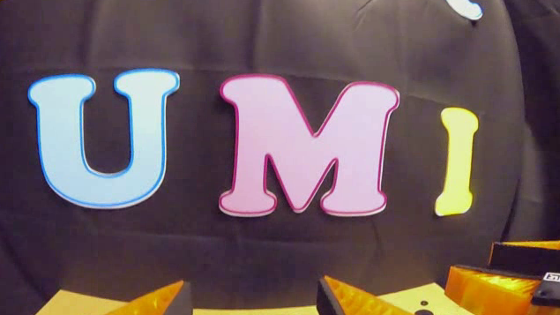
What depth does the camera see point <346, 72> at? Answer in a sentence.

The camera depth at point <346, 72> is 549 mm.

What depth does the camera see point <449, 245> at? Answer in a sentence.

The camera depth at point <449, 245> is 675 mm.

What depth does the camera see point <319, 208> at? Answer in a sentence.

The camera depth at point <319, 208> is 594 mm.

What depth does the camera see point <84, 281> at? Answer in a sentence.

The camera depth at point <84, 281> is 551 mm.

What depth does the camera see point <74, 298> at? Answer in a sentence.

The camera depth at point <74, 298> is 545 mm.

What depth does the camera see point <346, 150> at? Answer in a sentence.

The camera depth at point <346, 150> is 574 mm.

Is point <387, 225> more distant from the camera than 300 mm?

yes

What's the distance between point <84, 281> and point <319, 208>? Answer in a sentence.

The segment joining point <84, 281> and point <319, 208> has a length of 654 mm.

